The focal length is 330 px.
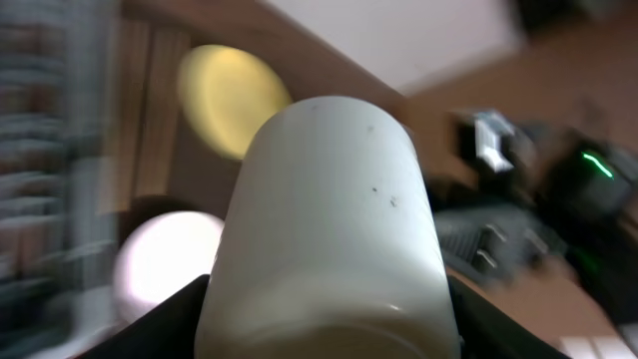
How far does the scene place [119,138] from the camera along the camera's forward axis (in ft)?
1.169

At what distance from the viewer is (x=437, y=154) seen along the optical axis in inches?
37.93

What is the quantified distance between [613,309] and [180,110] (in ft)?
1.624

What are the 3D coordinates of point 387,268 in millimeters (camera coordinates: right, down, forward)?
(15, 19, 68)

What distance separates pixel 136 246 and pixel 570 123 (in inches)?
36.50

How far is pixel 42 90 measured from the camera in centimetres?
29.5

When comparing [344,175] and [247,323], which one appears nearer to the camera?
[247,323]

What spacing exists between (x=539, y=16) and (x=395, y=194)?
1.025 meters

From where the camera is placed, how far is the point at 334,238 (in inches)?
2.80

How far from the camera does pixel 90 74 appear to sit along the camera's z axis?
258mm

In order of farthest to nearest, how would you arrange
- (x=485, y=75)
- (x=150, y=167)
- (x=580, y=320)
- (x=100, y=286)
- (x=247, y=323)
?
1. (x=485, y=75)
2. (x=580, y=320)
3. (x=150, y=167)
4. (x=100, y=286)
5. (x=247, y=323)

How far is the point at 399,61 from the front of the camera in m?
0.936

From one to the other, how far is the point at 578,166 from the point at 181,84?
0.453 m

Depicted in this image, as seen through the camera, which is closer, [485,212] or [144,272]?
[485,212]

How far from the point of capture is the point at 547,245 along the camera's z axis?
28.8 centimetres

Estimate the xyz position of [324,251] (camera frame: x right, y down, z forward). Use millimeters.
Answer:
(1, 15, 69)

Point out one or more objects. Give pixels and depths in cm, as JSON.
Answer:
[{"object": "cup", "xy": [333, 208], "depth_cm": 7.7}]

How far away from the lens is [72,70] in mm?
256
